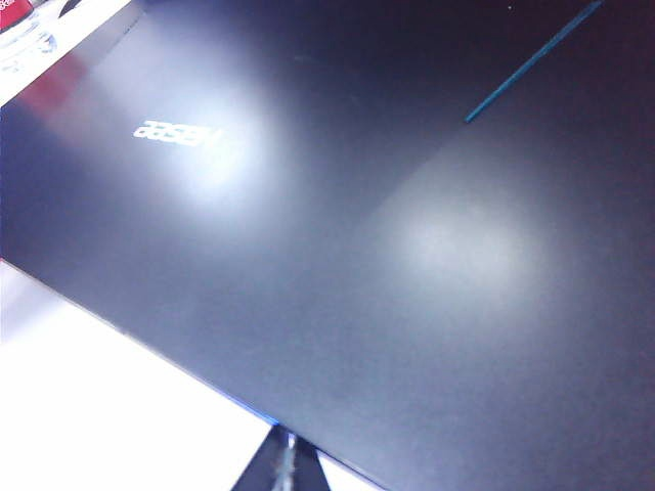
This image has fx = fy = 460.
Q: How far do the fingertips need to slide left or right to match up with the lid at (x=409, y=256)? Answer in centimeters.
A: 2.7 cm right, more or less.
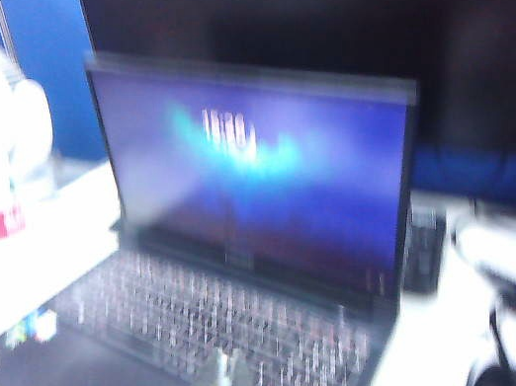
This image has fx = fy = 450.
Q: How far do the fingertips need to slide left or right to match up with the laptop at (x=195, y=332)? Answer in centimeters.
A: 6.8 cm left, more or less.
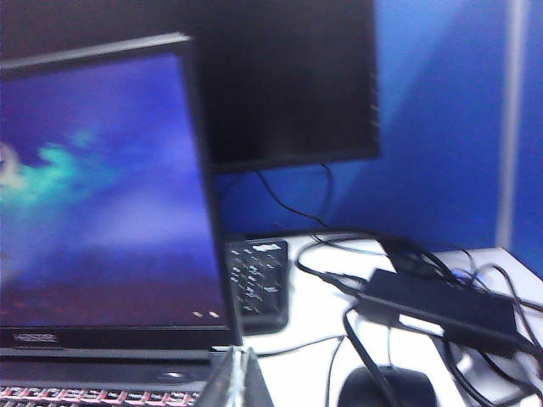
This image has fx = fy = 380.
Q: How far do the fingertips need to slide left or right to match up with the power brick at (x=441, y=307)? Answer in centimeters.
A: 15.0 cm right, more or less.
